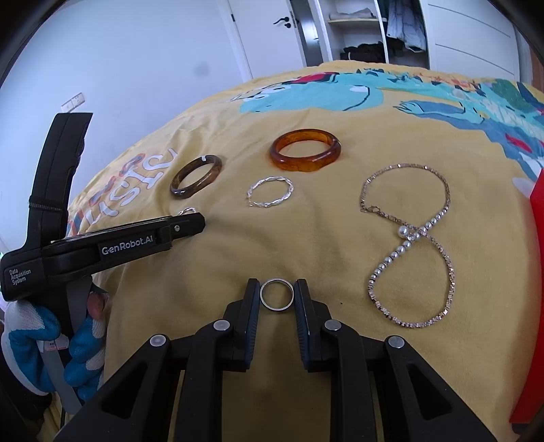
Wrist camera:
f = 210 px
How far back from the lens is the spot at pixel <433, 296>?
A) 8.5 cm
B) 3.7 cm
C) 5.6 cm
A)
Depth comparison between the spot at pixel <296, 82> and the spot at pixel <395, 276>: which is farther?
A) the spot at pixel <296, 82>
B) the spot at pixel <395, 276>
A)
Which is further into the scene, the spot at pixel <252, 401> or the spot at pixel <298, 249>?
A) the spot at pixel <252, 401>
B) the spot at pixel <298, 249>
B)
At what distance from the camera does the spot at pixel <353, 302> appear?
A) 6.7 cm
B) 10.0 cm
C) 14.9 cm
B)
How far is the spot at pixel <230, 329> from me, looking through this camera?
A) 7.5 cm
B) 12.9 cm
A)
